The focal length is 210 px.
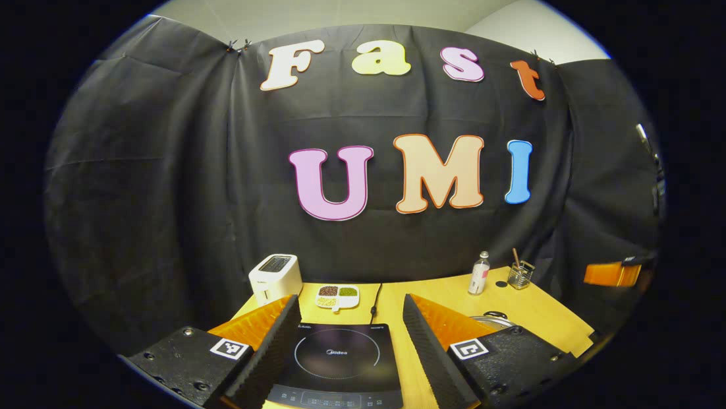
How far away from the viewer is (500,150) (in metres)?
0.704

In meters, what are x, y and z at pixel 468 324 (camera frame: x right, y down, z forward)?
(0.060, 0.076, 0.089)

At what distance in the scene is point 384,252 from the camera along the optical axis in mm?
801

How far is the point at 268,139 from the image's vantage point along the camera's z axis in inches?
30.38

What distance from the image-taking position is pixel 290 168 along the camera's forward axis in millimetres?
782

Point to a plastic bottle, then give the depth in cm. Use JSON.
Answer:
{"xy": [479, 272], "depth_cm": 61.6}

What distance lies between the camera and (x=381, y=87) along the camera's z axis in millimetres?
712

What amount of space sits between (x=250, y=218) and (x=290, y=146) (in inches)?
15.49

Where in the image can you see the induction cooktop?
(339, 364)

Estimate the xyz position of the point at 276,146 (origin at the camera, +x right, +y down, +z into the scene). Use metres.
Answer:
(-0.349, -0.269, 0.773)

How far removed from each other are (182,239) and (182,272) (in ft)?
0.447

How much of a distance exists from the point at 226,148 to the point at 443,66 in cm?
105.4

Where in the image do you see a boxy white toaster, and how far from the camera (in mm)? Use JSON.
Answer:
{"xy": [275, 278], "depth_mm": 558}

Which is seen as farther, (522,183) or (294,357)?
(522,183)

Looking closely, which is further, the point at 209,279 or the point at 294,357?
the point at 209,279

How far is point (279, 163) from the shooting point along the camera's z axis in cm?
78.2

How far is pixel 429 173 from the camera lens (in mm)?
740

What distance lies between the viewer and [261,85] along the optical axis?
74.2 centimetres

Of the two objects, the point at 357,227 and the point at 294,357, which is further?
the point at 357,227

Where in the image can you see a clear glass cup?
(520, 275)

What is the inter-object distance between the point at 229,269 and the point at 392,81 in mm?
1141
